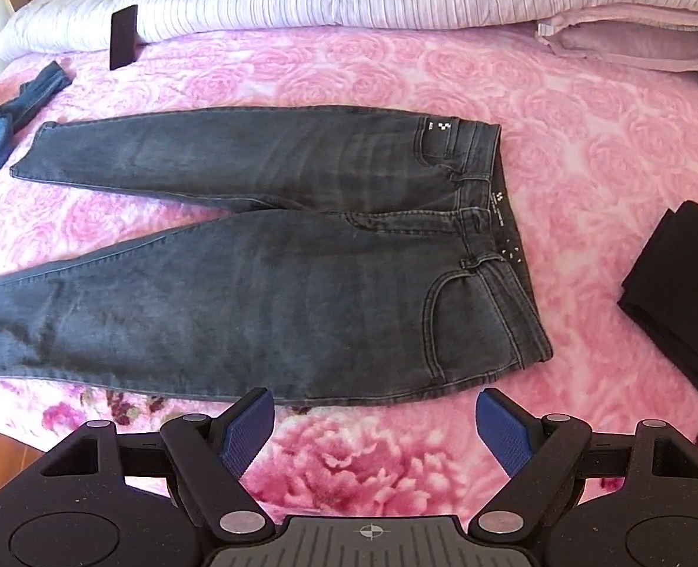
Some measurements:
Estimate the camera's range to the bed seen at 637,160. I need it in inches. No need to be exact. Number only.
23

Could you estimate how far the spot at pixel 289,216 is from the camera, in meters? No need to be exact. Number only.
0.55

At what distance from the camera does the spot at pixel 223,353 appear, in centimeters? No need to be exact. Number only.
48

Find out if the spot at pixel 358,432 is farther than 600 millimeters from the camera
nope

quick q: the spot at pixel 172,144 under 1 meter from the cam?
yep

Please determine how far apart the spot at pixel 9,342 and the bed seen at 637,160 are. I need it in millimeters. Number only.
995

